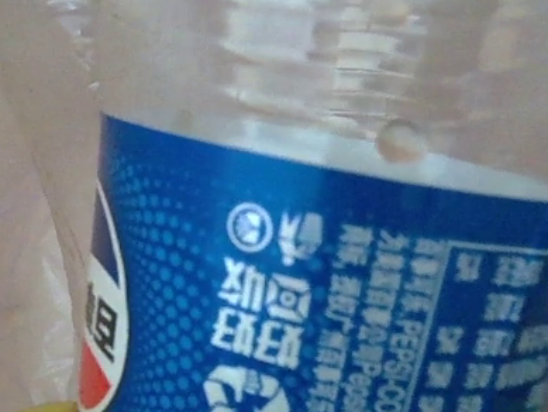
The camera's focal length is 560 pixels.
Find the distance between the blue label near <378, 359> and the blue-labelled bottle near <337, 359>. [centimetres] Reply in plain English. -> Straight-line distance, the blue label near <378, 359> to the blue-labelled bottle near <337, 359>: 0.4 centimetres.
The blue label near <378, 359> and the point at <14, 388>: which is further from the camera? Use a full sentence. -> Of the blue label near <378, 359> and the point at <14, 388>, the camera is farther from the point at <14, 388>.
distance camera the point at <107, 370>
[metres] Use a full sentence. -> From where the picture was taken, the point at <107, 370> is about 0.067 metres away.
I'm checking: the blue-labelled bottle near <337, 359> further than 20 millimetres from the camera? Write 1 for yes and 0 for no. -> 1
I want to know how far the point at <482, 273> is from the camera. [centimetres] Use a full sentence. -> The camera is separated from the point at <482, 273> by 5.5 centimetres.
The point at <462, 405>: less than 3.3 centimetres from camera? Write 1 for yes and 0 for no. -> 0
